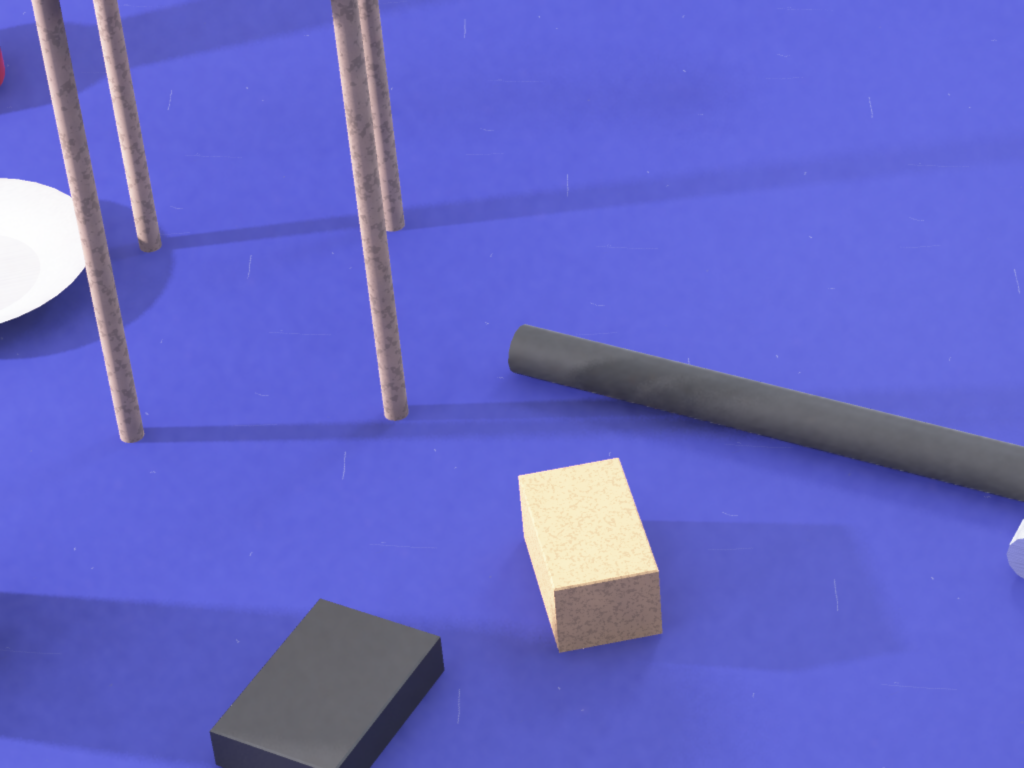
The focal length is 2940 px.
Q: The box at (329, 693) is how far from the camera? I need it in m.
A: 1.27 meters
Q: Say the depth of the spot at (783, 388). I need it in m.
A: 1.41 meters
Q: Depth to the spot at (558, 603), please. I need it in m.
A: 1.29 meters
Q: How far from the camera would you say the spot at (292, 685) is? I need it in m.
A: 1.27 meters
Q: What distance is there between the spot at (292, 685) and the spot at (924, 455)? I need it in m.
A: 0.32 meters
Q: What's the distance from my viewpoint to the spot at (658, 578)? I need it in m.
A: 1.29 meters
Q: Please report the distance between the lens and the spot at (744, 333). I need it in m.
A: 1.48 meters
